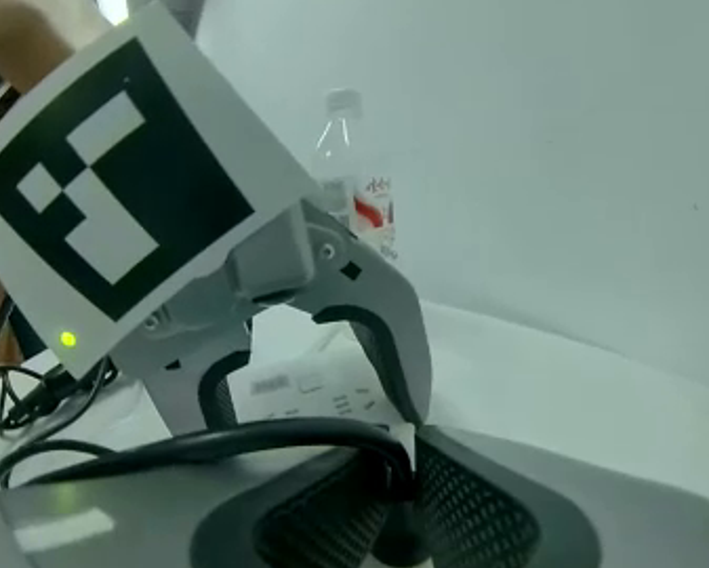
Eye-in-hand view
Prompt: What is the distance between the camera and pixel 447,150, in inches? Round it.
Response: 13 in

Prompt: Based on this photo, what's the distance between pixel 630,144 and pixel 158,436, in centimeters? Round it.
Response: 40 cm

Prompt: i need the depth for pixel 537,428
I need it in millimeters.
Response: 169 mm

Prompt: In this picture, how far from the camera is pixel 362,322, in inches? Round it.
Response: 6 in

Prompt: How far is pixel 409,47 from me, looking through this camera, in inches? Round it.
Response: 13 in

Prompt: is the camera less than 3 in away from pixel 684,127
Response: no

